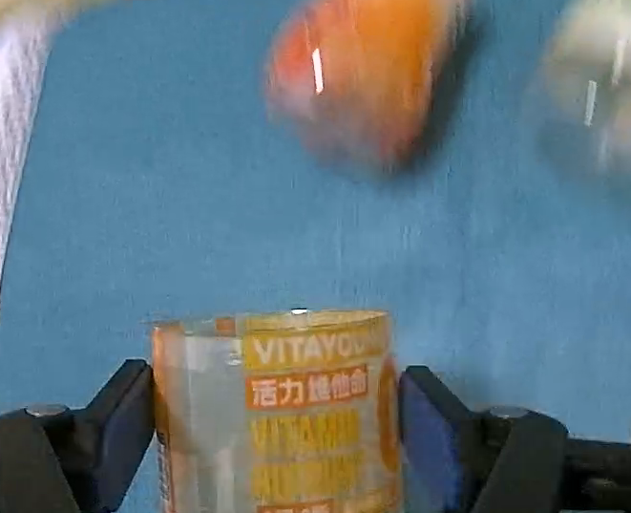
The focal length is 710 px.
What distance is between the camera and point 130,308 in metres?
0.31

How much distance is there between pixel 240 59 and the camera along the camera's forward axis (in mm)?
333

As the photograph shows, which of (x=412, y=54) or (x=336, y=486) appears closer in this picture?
(x=336, y=486)

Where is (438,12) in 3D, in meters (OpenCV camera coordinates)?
(0.047, -0.090, 0.253)

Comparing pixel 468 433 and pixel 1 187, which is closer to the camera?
pixel 468 433

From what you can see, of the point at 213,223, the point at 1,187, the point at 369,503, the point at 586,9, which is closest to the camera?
the point at 369,503

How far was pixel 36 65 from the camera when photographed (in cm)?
38.5

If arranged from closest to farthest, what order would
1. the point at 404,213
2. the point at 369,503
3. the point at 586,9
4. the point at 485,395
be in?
the point at 369,503
the point at 586,9
the point at 485,395
the point at 404,213

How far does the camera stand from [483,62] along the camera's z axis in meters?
0.29

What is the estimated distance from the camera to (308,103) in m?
0.25

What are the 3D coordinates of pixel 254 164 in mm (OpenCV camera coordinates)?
(-27, -40, 310)

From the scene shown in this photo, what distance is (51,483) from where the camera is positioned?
77 millimetres

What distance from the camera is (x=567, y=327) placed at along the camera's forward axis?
9.56 inches

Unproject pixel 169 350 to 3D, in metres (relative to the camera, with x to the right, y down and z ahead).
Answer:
(-0.026, 0.017, 0.125)

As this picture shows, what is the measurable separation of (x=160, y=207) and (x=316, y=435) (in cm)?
21.9

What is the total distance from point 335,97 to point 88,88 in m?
0.18

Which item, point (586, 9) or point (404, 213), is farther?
point (404, 213)

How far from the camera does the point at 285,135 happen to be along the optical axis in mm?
309

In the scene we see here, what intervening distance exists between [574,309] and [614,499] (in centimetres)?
16.6

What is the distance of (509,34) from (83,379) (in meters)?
0.24

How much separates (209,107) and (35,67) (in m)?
0.13

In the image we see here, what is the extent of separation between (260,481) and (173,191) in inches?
8.68

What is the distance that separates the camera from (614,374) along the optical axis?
0.759 ft
